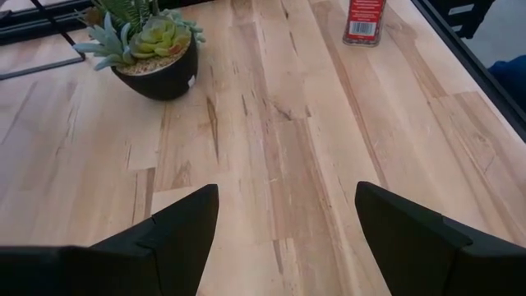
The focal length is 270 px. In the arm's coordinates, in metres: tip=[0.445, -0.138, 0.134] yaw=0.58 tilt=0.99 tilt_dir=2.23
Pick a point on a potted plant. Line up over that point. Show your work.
Potted plant: pixel (149, 40)
Where the gripper would land: (298, 270)
Offset right in the picture ≈ -0.141 m
Offset up in the picture ≈ 0.215 m
Picture right, in the arm's axes = (cos(yaw), sin(yaw)) = (cos(0.58), sin(0.58)) = (0.836, 0.548)
Picture up, in the arm's axes = (-sin(yaw), cos(yaw)) = (-0.548, 0.836)
Move = offset right × picture right + offset up × picture up = -0.141 × (0.836, 0.548) + 0.215 × (-0.548, 0.836) = (-0.236, 0.102) m
Target = tip + move = (0.445, -0.138) + (-0.236, 0.102) = (0.209, -0.036) m
Length of the move = √((-0.236)² + 0.102²) = 0.257 m
Lined up before the move (within 0.02 m)? 0.257 ≥ 0.02, so no
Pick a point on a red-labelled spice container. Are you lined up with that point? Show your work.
Red-labelled spice container: pixel (362, 34)
Where the gripper would land: (298, 270)
Offset right in the picture ≈ 0.103 m
Offset up in the picture ≈ 0.271 m
Picture right, in the arm's axes = (cos(yaw), sin(yaw)) = (cos(0.58), sin(0.58)) = (0.836, 0.548)
Picture up, in the arm's axes = (-sin(yaw), cos(yaw)) = (-0.548, 0.836)
Move = offset right × picture right + offset up × picture up = 0.103 × (0.836, 0.548) + 0.271 × (-0.548, 0.836) = (-0.062, 0.283) m
Target = tip + move = (0.445, -0.138) + (-0.062, 0.283) = (0.383, 0.145) m
Length of the move = √((-0.062)² + 0.283²) = 0.290 m
Lined up (within 0.02 m)? 0.290 ≥ 0.02, so no
